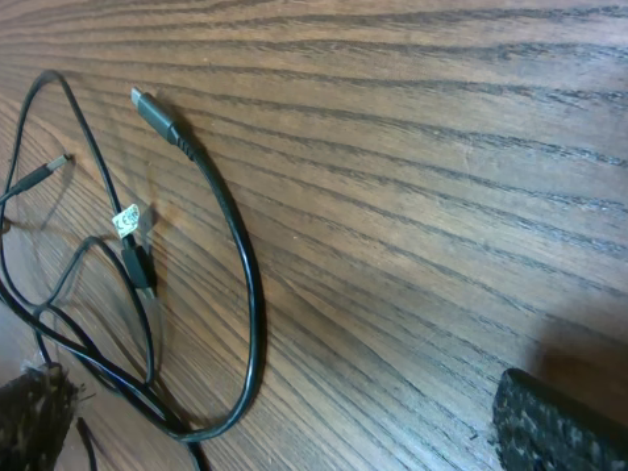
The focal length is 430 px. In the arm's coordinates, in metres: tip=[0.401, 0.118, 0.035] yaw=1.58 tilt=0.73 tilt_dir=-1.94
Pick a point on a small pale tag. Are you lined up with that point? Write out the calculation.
Small pale tag: pixel (125, 220)
Where the gripper would land, going straight down: (384, 329)
Offset right in the image: about -0.132 m
Offset up in the image: about 0.021 m
Image right, in the arm's axes = (cos(yaw), sin(yaw)) = (cos(1.58), sin(1.58)) = (-0.009, 1.000)
Image up, in the arm's axes = (-sin(yaw), cos(yaw)) = (-1.000, -0.009)
Move = offset right * image right + offset up * image up = -0.132 * (-0.009, 1.000) + 0.021 * (-1.000, -0.009) = (-0.020, -0.132) m
Goal = tip + move = (0.401, 0.118) + (-0.020, -0.132) = (0.381, -0.014) m
Length of the move = sqrt((-0.020)^2 + (-0.132)^2) = 0.134 m
Lined up (within 0.02 m)? 0.134 >= 0.02, so no
